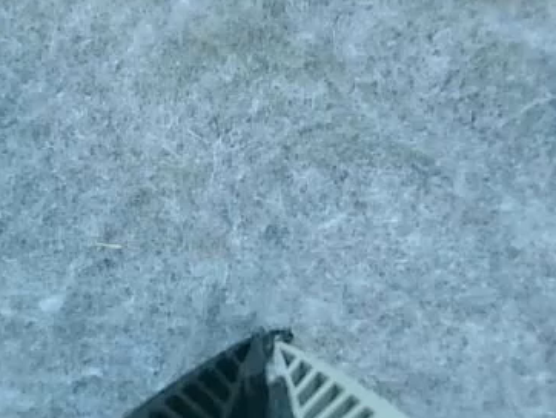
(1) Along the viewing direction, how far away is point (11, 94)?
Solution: About 0.159 meters.
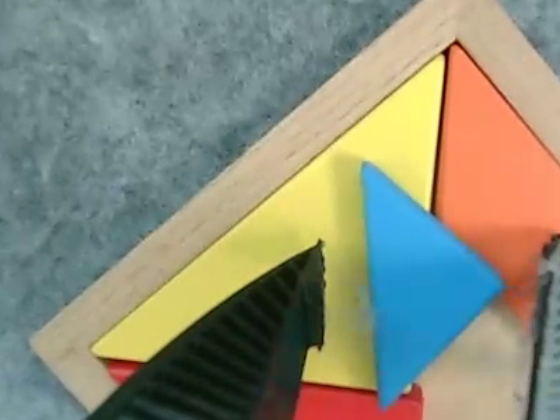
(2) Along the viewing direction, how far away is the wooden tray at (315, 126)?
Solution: About 0.129 meters.
